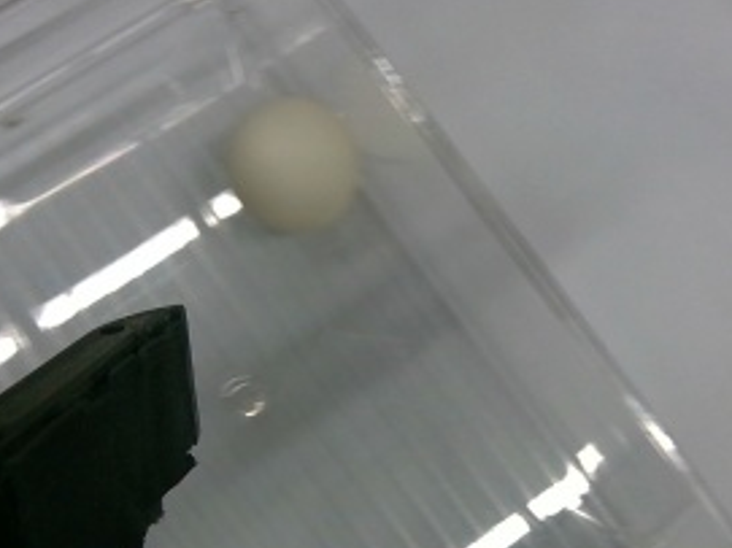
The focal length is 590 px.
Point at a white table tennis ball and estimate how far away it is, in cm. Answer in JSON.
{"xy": [293, 157], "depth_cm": 20.3}
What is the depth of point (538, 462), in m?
0.204
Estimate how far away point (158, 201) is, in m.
0.199
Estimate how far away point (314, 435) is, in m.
0.198
